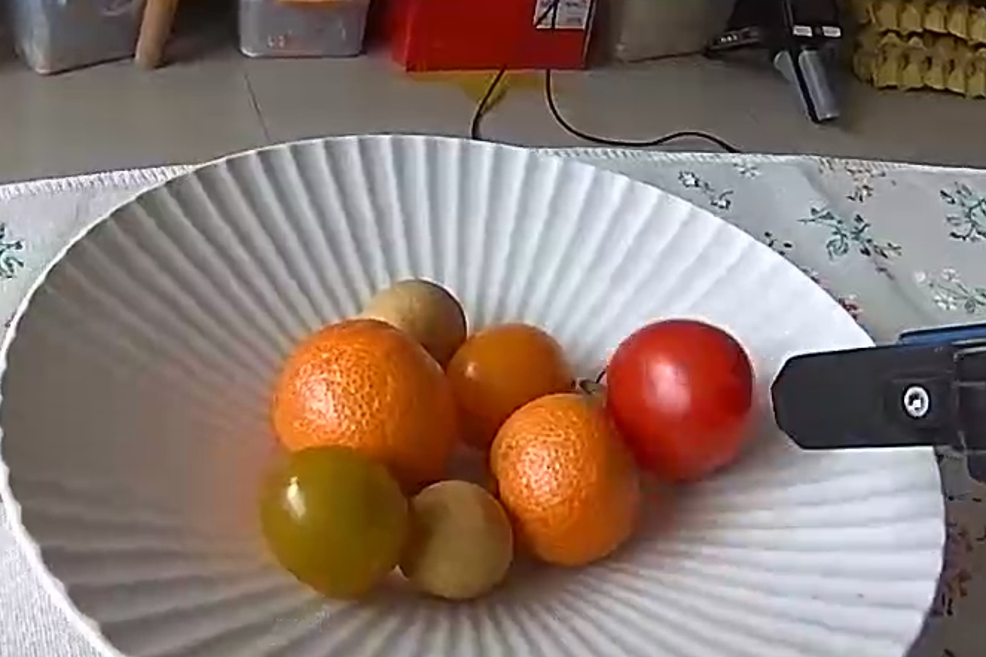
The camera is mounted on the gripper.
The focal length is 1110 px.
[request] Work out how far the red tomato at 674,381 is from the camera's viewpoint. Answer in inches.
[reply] 9.3 inches
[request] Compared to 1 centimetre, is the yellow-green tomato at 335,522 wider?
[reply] yes
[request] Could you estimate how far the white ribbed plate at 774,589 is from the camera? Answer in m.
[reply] 0.224 metres
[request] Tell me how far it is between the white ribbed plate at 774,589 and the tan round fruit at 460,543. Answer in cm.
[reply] 6.7 centimetres
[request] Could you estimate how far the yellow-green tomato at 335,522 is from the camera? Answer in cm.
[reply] 20.7 centimetres
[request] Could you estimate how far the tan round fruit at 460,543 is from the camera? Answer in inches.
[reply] 8.8 inches
